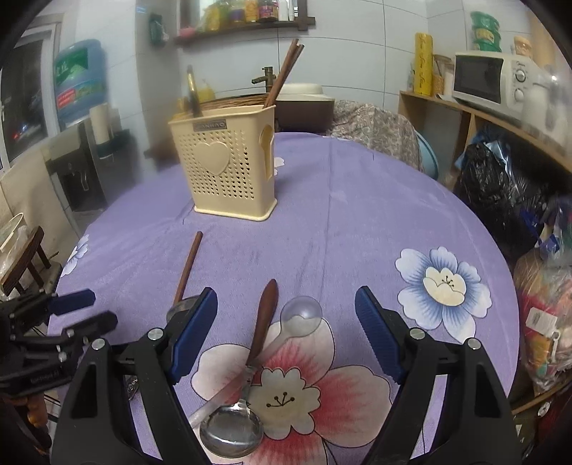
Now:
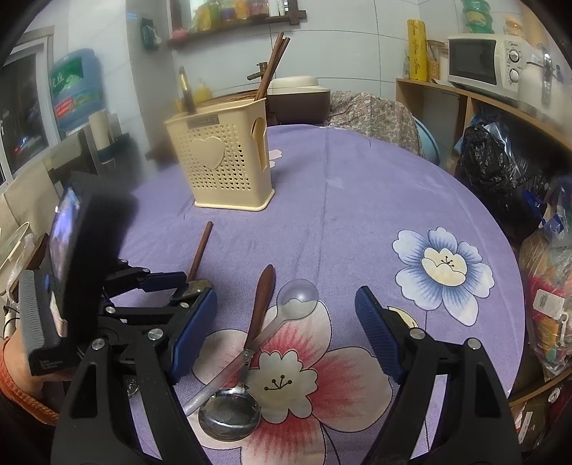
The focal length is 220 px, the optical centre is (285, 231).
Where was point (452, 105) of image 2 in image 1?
[454, 121]
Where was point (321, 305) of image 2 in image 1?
[324, 322]
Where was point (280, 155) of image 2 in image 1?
[283, 163]
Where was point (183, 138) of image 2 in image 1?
[187, 141]
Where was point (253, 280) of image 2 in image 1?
[255, 294]
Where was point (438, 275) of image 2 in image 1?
[439, 295]
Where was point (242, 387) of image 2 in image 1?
[243, 403]
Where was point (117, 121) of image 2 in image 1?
[118, 116]
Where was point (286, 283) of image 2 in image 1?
[289, 299]
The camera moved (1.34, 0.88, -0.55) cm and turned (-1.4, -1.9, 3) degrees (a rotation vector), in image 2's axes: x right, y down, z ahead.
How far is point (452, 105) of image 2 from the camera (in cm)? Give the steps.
Match in image 1: (454, 121)
Lens distortion: too large to triangulate
Depth ≈ 69.7 cm
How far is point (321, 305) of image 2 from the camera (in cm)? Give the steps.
Match in image 1: (324, 322)
Lens distortion: too large to triangulate
Depth ≈ 19.5 cm
